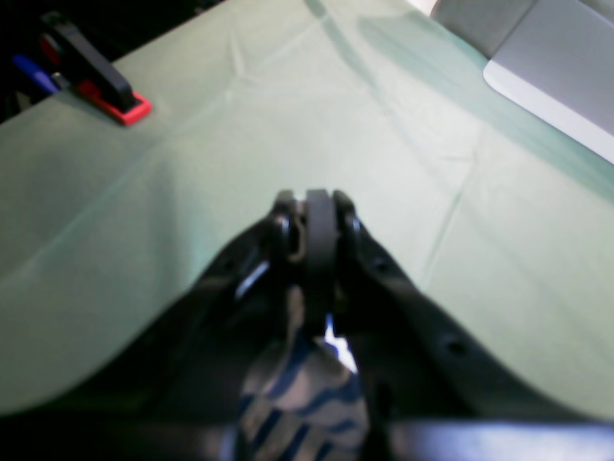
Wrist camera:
Query: How far does the surface at [505, 260] lie from the point of view of this shot?
Result: Looks like 0.313 metres.
Query: How far does the camera sit from the surface at [548, 240]?
Result: Around 0.336 metres.
Query: Compared with the surface at [439, 138], is the surface at [406, 202] closer to the camera? (yes/no)
Result: Yes
Query: In this image, which is closer: the surface at [558, 436] or the surface at [226, 222]?
Result: The surface at [558, 436] sits closer.
